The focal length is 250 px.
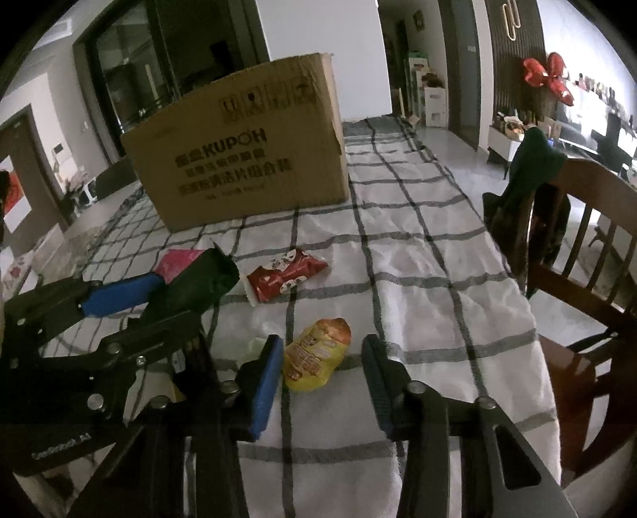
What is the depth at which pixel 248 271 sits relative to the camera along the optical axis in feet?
0.64

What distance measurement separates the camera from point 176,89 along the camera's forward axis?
1.05 metres

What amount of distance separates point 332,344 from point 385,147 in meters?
0.34

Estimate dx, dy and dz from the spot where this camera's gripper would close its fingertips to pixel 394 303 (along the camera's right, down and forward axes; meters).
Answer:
(0.043, -0.019, 0.017)

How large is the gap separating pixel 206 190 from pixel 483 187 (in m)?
1.95

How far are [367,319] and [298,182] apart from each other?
14.7cm

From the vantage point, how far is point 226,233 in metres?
0.24

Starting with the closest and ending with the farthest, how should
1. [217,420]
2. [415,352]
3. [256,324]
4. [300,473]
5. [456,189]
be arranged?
[217,420], [300,473], [415,352], [256,324], [456,189]

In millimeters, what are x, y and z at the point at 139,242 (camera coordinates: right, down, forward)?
(-273, -48, 290)

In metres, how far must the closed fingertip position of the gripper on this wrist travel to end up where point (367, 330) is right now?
0.03

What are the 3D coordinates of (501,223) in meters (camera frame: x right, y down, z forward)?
(0.241, -0.068, 0.263)

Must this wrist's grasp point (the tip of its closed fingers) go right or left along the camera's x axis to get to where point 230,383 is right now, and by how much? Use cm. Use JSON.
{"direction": "left", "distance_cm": 3.4}

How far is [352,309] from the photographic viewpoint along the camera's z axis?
15.4 cm

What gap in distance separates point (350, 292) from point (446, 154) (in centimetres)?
250.0

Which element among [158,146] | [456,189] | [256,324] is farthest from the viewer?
[456,189]

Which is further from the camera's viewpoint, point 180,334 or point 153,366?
point 153,366

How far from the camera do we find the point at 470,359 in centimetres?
11.5

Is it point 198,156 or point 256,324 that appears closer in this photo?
point 256,324

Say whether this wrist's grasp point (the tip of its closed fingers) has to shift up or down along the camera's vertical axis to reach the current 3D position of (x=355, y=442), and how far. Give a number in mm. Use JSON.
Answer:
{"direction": "down", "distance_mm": 44}

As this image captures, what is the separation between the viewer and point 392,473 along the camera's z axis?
0.08m

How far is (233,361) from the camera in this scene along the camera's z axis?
14.3 centimetres

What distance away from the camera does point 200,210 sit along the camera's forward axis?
248 millimetres

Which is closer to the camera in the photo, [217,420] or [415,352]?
[217,420]

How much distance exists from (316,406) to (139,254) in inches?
11.79

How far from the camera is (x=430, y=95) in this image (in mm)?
2362

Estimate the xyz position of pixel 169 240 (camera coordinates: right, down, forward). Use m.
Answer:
(-0.194, -0.043, 0.266)

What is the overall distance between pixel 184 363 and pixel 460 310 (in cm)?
18.1
